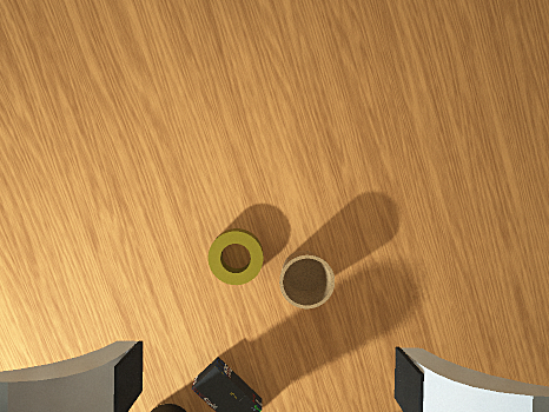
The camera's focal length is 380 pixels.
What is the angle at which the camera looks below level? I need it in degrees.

84

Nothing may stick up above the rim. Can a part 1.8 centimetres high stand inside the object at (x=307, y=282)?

Yes

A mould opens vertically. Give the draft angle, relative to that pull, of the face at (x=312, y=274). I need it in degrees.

90

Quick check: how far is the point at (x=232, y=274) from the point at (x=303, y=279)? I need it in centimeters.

7.8

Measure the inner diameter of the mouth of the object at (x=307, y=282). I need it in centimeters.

4.8

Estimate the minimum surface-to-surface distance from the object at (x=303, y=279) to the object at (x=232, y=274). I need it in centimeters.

2.1

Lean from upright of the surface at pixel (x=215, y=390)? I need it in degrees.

90

